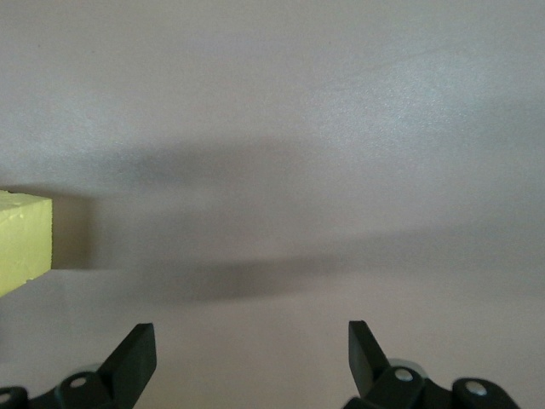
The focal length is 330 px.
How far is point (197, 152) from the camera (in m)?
0.238
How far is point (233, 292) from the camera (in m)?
0.258
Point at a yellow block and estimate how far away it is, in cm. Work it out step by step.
Position in the image: (25, 213)
Edge pixels: (25, 194), (25, 281)
Apparent span = 281 - 194 = 87 px
Real span ~ 6.3 cm
Distance = focal length * real span / apparent span = 330 * 6.3 / 87 = 23.9 cm
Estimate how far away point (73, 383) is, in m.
0.101
